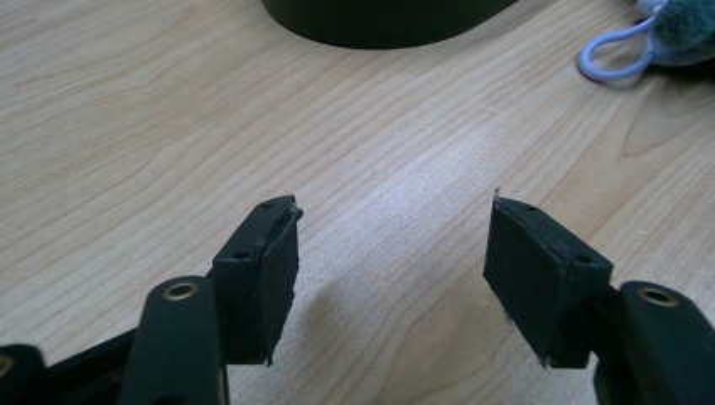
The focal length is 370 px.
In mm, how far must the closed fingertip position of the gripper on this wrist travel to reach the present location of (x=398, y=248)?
16

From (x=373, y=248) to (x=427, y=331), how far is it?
0.104 ft

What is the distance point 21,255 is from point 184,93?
3.61 inches

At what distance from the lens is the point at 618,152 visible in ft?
0.464

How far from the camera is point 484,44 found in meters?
0.181

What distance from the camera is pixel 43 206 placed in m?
0.142

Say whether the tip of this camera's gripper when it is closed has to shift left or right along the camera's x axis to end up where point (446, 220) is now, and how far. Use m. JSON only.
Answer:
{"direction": "right", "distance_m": 0.021}

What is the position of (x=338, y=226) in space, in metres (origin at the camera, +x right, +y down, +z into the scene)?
(-0.006, 0.009, 0.131)

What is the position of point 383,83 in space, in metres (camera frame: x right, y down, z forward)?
(0.013, -0.055, 0.169)

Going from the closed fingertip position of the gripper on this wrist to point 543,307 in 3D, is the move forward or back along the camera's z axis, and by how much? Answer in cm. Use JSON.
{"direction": "back", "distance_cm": 4.0}

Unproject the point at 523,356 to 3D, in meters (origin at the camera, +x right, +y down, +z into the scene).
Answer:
(0.048, 0.045, 0.105)

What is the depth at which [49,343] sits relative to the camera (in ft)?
0.375

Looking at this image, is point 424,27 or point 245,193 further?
point 424,27

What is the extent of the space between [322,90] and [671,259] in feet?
0.482

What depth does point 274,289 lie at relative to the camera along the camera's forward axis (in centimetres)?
7.6

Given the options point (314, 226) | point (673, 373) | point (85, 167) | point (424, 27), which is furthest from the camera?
point (424, 27)

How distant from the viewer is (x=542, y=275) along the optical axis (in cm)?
7.3

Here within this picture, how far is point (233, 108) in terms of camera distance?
166 millimetres

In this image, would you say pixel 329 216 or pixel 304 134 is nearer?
pixel 329 216

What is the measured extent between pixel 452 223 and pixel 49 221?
0.497 feet

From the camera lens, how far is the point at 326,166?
146mm

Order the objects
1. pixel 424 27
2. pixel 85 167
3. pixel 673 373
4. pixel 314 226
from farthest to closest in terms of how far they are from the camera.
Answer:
pixel 424 27 → pixel 85 167 → pixel 314 226 → pixel 673 373

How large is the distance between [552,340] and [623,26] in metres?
0.188

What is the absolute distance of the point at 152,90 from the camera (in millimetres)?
176

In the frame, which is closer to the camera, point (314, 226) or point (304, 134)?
point (314, 226)

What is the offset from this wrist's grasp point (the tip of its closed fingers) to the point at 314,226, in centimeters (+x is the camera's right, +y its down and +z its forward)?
(-2.5, 0.2, 1.9)

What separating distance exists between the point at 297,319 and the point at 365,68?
0.396ft
